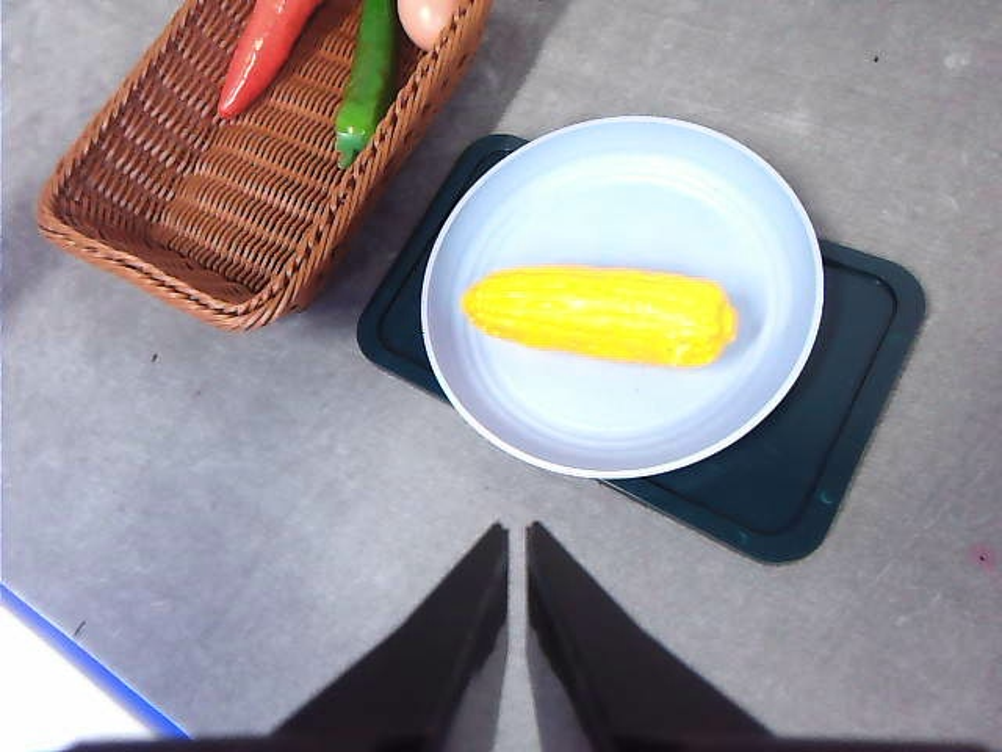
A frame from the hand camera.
In a top-bottom mirrored copy of this photo, which side shows the tray seen at column 767, row 497, left or right?
Right.
If the camera had to face the basket seen at column 227, row 218 squarely, which way would it rotate, left or right?
Left.
A speaker who always confuses left and right asks for 'the left one' of the green pepper seen at column 370, row 82 and the corn in this picture. Which do they actually want, the corn or the green pepper seen at column 370, row 82?
The corn.
Which half of the photo could you skip when looking for the part of the plate seen at column 663, row 195, right or left?
Left.
If the corn is towed to the right on screen, is it being pulled toward the green pepper seen at column 370, row 82?
No.
